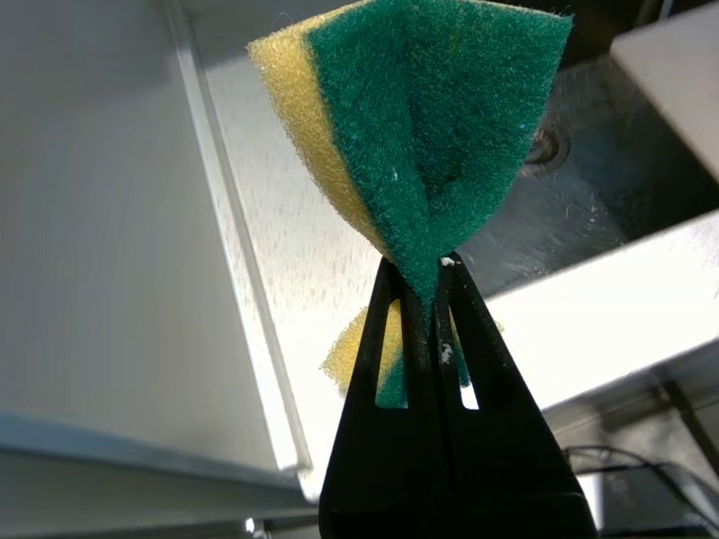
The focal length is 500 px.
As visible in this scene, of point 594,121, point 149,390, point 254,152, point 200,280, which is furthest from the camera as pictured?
point 594,121

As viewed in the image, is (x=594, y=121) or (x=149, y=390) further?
(x=594, y=121)

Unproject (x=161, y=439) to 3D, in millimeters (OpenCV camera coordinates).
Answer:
(-88, 76, 220)

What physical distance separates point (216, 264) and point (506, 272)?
41.8cm

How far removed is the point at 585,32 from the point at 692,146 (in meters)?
0.38

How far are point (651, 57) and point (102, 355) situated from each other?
56.8 cm

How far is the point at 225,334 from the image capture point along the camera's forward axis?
352 mm

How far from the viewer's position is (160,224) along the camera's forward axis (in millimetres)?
320

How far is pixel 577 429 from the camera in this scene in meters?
1.10

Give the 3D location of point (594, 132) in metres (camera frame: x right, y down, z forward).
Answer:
(0.362, -0.210, 0.747)

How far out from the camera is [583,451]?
1084 mm

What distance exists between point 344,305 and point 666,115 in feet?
1.19

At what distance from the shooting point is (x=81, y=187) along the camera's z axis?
0.807 feet

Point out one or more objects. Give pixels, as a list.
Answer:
- sponge (426, 125)

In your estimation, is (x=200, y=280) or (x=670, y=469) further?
(x=670, y=469)

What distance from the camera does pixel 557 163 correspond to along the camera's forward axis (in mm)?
735

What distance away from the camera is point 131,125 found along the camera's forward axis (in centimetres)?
34.1

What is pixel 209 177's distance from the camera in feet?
1.52
